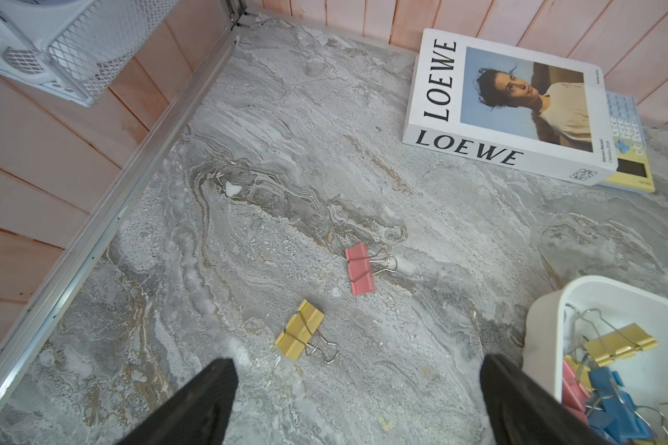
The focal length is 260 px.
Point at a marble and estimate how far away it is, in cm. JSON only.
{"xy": [291, 177], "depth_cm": 33.9}
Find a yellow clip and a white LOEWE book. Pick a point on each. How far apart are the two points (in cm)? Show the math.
Yellow clip: at (617, 345), depth ≈ 25.2 cm
White LOEWE book: at (506, 105), depth ≈ 34.7 cm
Difference across the image ≈ 26.0 cm
Depth difference = 34.7 − 25.2 = 9.5 cm
Straight-line distance = √(difference across the image² + depth difference²) = √(26.0² + 9.5²) = 27.7 cm
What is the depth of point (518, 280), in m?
0.309
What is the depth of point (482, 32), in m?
0.407
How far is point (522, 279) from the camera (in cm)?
31.0
